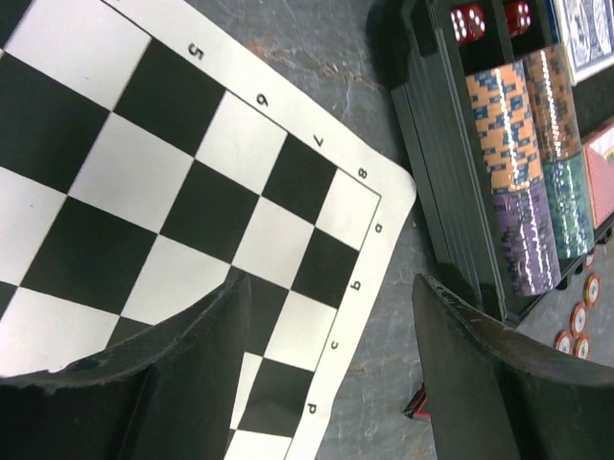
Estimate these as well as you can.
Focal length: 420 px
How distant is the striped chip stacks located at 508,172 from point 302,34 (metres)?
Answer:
0.135 m
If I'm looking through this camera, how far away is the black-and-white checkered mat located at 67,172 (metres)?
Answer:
0.163 m
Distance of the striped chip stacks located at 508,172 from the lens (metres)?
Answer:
0.223 m
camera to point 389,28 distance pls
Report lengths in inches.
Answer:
8.9 in
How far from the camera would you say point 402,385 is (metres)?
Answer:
0.279 m
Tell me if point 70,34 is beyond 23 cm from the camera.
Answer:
no
